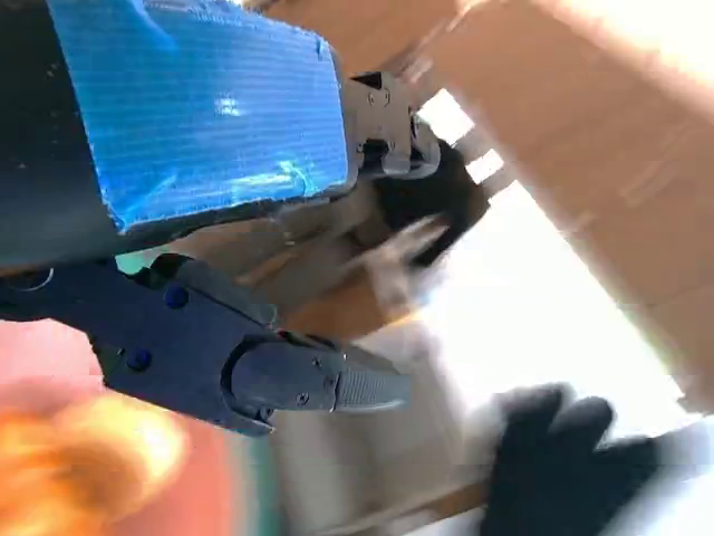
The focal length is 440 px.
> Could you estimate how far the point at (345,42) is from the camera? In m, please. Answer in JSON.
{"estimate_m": 3.44}
